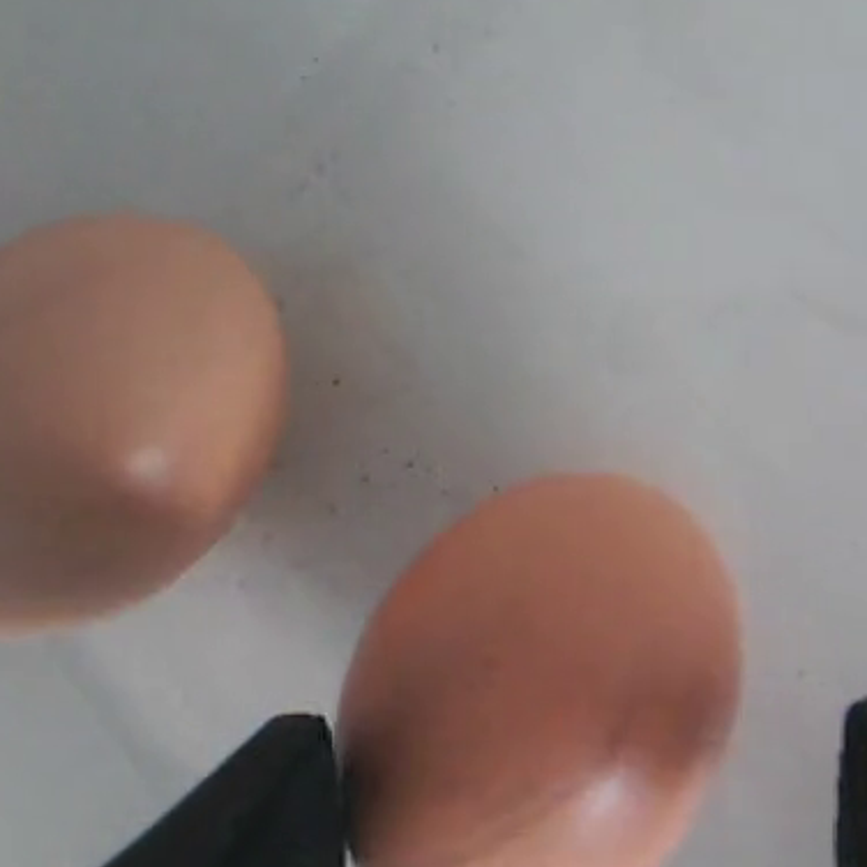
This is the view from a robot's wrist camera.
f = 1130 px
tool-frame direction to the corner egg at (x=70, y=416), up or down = up
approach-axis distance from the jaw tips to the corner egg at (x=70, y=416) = 2 centimetres
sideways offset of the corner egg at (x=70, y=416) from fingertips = 6 centimetres to the left
